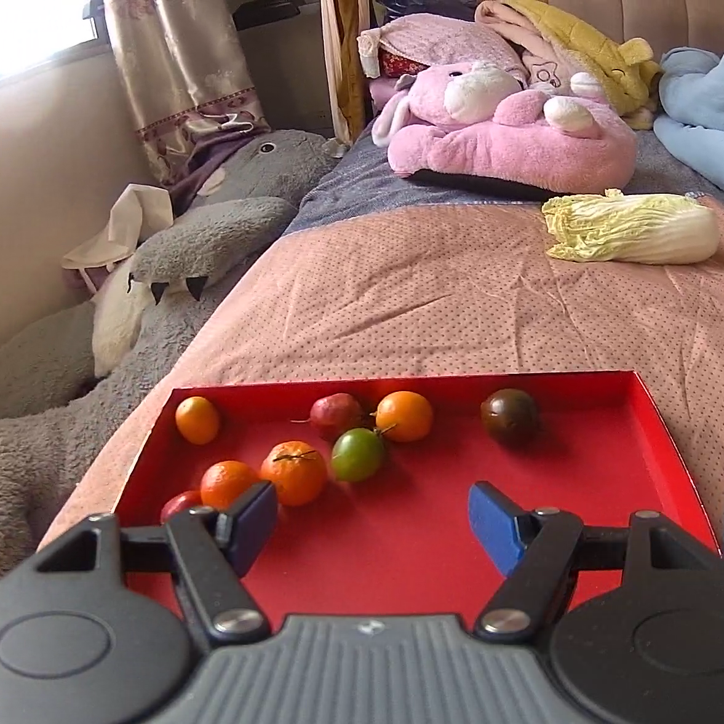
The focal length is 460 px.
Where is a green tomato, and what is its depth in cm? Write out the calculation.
Position in the image: (357, 454)
Edge pixels: (358, 428), (358, 481)
Size in the image = 481 - 428 = 53 px
Physical size ≈ 3.1 cm
Distance = focal length · physical size / size in the image = 460 · 3.1 / 53 = 26.9 cm
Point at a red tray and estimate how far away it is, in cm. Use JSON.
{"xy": [388, 542], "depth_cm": 24.5}
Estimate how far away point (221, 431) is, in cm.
31.4
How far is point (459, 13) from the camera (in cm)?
111.6
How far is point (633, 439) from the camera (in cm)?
27.6
